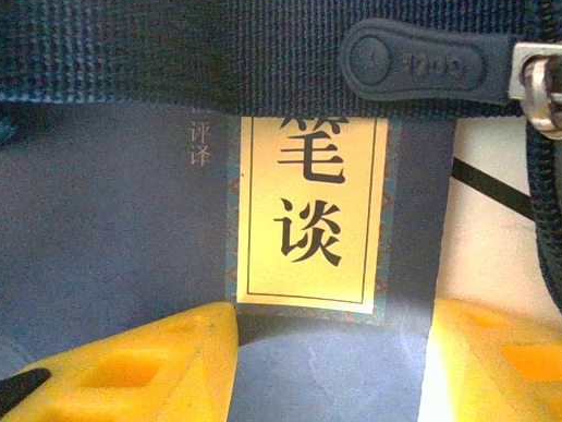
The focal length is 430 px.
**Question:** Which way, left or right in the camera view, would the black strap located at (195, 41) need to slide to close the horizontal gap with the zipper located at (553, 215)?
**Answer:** right

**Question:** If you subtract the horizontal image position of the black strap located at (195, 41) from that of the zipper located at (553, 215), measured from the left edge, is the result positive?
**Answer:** yes

